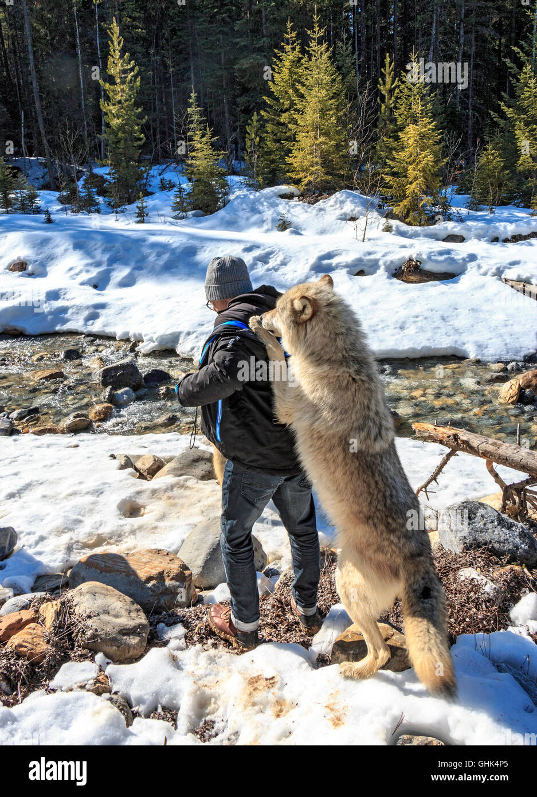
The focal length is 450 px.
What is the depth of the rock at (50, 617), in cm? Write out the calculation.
Edges: (56, 600), (47, 630)
Real size ≈ 20.8 cm
Size in the image = sqrt((56 - 47)^2 + (630 - 600)^2) = 31 px
Distance = focal length * real size / size in the image = 450 * 20.8 / 31 = 301.9 cm
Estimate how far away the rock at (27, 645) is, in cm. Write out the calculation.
Edges: (13, 635), (47, 653)
Real size ≈ 23.7 cm
Size in the image = sqrt((47 - 13)^2 + (653 - 635)^2) = 38 px
Distance = focal length * real size / size in the image = 450 * 23.7 / 38 = 280.7 cm
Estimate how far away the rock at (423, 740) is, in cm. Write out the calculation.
Edges: (396, 742), (443, 742)
Real size ≈ 22.6 cm
Size in the image = 443 - 396 = 47 px
Distance = focal length * real size / size in the image = 450 * 22.6 / 47 = 216.4 cm
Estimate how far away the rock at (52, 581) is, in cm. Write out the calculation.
Edges: (32, 586), (68, 583)
Real size ≈ 29.7 cm
Size in the image = sqrt((68 - 32)^2 + (586 - 583)^2) = 36 px
Distance = focal length * real size / size in the image = 450 * 29.7 / 36 = 371.2 cm
